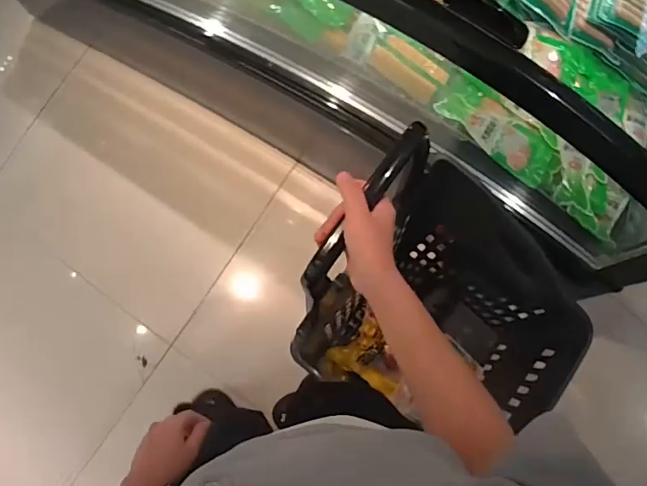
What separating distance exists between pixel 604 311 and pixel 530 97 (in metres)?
0.995

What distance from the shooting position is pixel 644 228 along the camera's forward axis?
2.933ft

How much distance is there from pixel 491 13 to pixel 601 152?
22.0cm

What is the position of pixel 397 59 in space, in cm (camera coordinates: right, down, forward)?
(14.8, -33.2, 92.5)

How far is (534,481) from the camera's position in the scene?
0.765 feet

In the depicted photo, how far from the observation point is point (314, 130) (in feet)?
4.616

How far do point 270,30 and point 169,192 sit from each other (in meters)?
0.594

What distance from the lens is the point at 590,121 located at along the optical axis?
602mm

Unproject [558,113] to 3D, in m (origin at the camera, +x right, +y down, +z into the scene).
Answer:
(0.305, -0.157, 0.604)

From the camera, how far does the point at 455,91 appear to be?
0.952 meters

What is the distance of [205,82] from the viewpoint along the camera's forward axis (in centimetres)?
136.6

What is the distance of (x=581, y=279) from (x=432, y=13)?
55.1 centimetres

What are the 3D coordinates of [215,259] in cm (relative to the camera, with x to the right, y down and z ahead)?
(-28.0, 4.3, 134.3)

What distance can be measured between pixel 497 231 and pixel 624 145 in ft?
1.146

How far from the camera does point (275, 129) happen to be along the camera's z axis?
4.610ft

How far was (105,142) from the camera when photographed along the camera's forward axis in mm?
1373

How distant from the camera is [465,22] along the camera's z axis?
1.955ft
